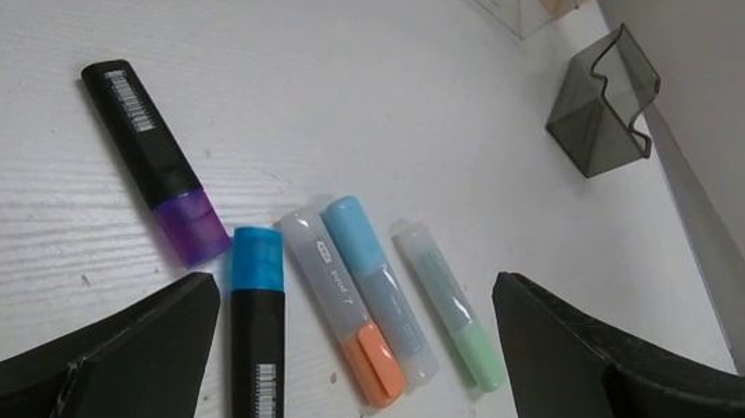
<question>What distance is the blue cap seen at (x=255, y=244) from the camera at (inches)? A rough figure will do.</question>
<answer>11 inches</answer>
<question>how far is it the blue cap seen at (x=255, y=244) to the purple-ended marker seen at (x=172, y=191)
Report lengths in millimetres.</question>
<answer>46 millimetres</answer>
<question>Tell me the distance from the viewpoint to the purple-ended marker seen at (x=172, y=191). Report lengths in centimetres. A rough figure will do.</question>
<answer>25 centimetres</answer>
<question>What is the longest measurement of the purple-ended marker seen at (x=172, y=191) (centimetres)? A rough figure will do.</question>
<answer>10 centimetres</answer>
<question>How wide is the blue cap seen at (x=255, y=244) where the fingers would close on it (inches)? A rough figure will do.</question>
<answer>1 inch</answer>
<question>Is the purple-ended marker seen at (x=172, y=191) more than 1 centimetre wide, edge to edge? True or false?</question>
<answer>true</answer>
